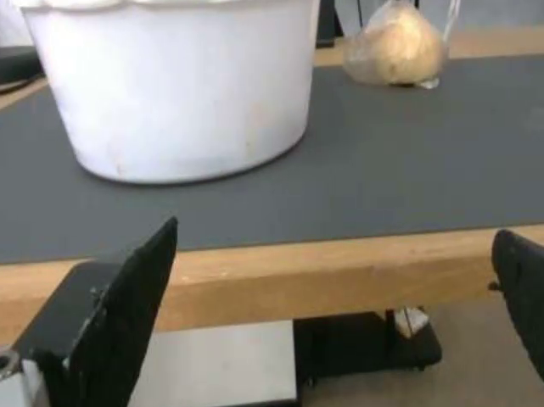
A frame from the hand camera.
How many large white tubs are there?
There is one large white tub.
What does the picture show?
A large white container and a clear plastic bag with something pale tan inside sit on a dark grey, wood-edged tabletop, with black gripper fingers in the foreground.
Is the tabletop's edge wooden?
Yes, the tabletop has a light wooden edge.
From where this photo was taken, how far away is the bowl at x=176, y=82?
It's about 26.1cm away.
The point at x=396, y=211 and the point at x=418, y=65: which one is nearer to the camera?
Should be the point at x=396, y=211.
How far back from the lens is the point at x=115, y=41?
The point at x=115, y=41 sits about 25.1cm away.
